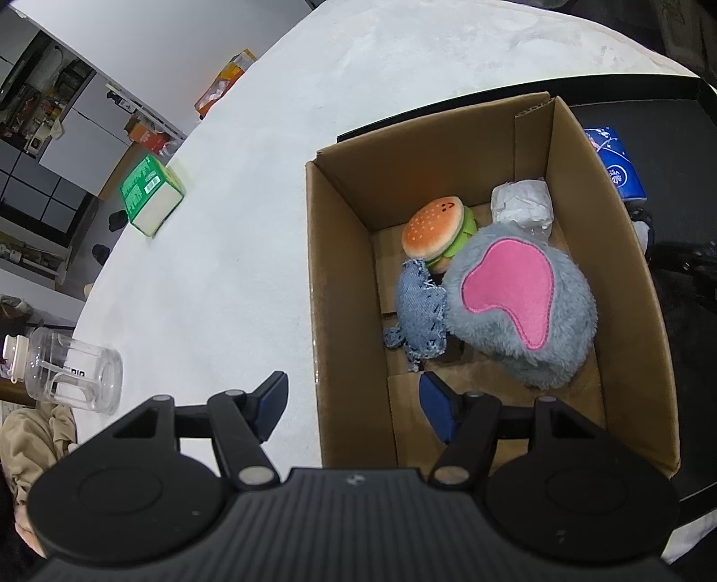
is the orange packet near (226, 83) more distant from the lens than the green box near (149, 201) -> Yep
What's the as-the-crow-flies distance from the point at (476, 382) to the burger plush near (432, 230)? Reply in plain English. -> The distance separating the point at (476, 382) and the burger plush near (432, 230) is roughly 0.090 metres.
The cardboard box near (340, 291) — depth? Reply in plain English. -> Along the camera's viewing axis, the cardboard box near (340, 291) is 0.164 metres out.
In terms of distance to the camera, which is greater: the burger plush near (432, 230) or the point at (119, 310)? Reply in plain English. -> Comparing the point at (119, 310) and the burger plush near (432, 230), the more distant object is the point at (119, 310).
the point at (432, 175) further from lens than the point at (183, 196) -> Nope
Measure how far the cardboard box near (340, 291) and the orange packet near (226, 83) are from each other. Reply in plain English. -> The distance from the cardboard box near (340, 291) to the orange packet near (226, 83) is 1.238 metres.
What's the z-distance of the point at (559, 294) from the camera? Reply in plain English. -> The camera is separated from the point at (559, 294) by 0.116 metres.
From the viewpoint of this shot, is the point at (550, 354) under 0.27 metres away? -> Yep
